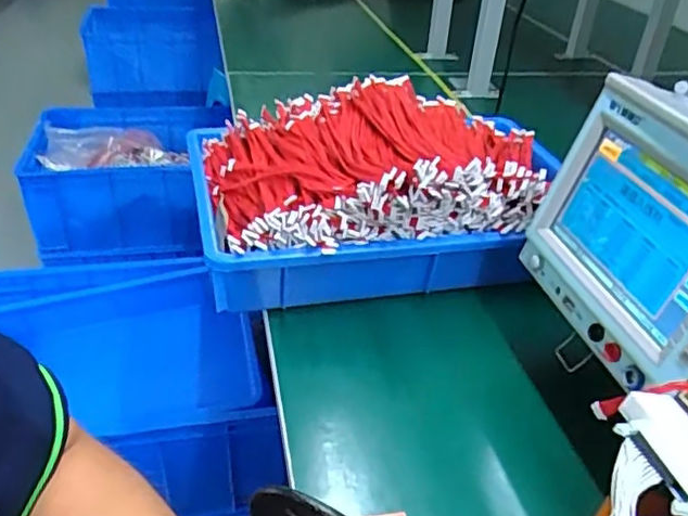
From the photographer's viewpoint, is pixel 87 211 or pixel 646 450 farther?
pixel 87 211

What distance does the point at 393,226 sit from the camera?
0.598 metres

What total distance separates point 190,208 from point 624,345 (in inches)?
45.17

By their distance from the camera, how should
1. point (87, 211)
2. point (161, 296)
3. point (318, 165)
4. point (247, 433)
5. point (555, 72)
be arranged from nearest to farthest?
point (318, 165) < point (247, 433) < point (161, 296) < point (555, 72) < point (87, 211)

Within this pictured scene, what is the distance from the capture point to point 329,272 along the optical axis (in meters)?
0.602

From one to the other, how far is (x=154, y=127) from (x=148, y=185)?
392 mm

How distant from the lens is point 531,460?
53.5 cm

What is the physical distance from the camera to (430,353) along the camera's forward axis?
62.3 centimetres

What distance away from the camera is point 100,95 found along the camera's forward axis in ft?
7.816

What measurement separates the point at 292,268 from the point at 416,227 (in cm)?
12.5

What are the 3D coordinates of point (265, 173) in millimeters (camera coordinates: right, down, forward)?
(-85, -91, 693)

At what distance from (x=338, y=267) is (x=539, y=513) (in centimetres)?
27.0

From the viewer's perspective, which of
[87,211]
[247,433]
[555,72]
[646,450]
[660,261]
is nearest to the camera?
[646,450]

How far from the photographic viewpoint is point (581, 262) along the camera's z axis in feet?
1.576

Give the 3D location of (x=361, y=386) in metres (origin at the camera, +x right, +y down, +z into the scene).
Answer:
(0.018, 0.127, 0.627)

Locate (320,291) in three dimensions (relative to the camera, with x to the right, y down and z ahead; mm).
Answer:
(-23, 32, 621)

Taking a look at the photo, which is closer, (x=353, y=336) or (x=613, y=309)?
(x=613, y=309)

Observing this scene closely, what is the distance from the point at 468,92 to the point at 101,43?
1924 mm

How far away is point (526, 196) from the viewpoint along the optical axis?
613mm

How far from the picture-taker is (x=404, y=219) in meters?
0.597

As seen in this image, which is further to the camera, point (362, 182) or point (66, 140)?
point (66, 140)

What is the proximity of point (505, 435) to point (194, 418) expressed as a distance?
471mm

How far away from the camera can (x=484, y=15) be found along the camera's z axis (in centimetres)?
174.7
